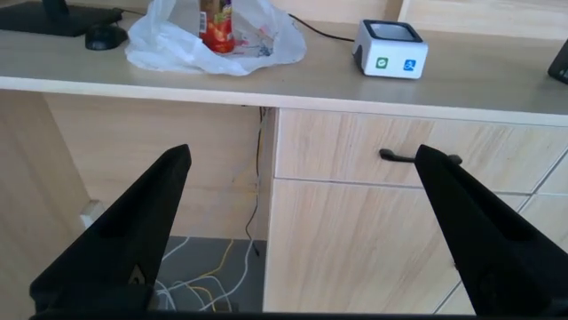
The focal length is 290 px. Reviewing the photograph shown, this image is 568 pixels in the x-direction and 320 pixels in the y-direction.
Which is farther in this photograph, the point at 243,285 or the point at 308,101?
the point at 243,285

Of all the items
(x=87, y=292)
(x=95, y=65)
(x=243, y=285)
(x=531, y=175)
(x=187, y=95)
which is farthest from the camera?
(x=243, y=285)

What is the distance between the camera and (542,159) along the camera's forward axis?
1.524 ft

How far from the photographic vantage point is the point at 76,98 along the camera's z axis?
896mm

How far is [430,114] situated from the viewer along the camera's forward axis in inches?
16.02

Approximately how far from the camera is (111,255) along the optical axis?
0.072 meters

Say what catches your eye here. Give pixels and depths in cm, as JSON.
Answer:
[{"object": "drawer handle", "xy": [400, 158], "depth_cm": 44.1}]

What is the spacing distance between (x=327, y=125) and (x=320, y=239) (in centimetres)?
25.8

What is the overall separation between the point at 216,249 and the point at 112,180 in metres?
0.493

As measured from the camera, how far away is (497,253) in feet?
0.261

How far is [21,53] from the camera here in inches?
17.92

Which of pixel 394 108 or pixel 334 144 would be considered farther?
pixel 334 144

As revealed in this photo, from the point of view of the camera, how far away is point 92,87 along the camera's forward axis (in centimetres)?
39.0

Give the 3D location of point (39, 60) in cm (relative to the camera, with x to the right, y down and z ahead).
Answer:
(-36.8, -16.5, 43.7)

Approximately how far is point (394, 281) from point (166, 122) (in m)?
0.805

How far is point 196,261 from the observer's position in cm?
120.8

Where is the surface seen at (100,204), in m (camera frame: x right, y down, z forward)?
(-0.742, 0.141, 1.182)

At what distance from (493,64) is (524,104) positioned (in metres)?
0.203
